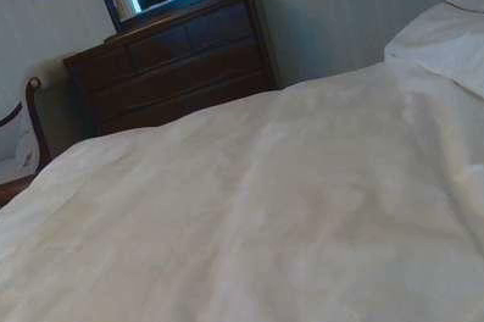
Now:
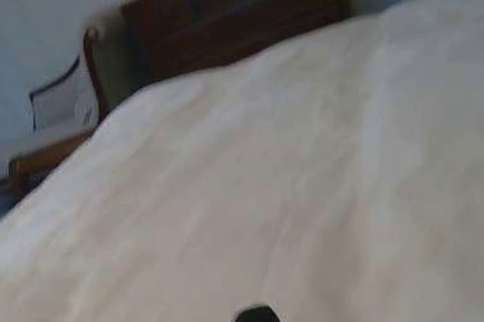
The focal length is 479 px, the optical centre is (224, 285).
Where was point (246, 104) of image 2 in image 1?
[161, 165]
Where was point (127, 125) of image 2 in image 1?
[61, 176]
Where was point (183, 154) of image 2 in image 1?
[104, 207]
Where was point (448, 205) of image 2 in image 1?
[271, 254]
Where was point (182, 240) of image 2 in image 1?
[94, 278]
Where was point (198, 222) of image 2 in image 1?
[107, 264]
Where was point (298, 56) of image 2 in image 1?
[208, 125]
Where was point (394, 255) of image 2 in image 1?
[231, 288]
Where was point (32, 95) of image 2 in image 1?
out of view
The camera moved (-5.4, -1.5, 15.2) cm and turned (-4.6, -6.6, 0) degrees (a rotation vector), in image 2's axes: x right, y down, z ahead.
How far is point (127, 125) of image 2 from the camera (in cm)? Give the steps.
In image 1: (61, 176)
Lens distortion: small
Without the rotation = (61, 176) rotated by (4.6, 6.6, 0) degrees = (118, 139)
Parallax in y = 139 - 125 = 14 px
Pixels from centre = 139 - 285 = -146 px
Depth = (focal length · move down - pixels from centre · move ahead) / parallax = (479 · (-1.5) - (-146) · 15.2) / 14 = (-718.5 - (-2219.2)) / 14 = 1500.7 / 14 = 107.2 cm
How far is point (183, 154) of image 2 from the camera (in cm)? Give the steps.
In image 1: (104, 207)
Lens distortion: small
Without the rotation = (104, 207) rotated by (4.6, 6.6, 0) degrees = (160, 169)
Parallax in x = 160 - 183 = -23 px
Pixels from centre = 160 - 224 = -64 px
Depth = (focal length · move right - pixels from centre · move ahead) / parallax = (479 · (-5.4) - (-64) · 15.2) / (-23) = (-2586.6 - (-972.8)) / (-23) = -1613.8 / (-23) = 70.2 cm
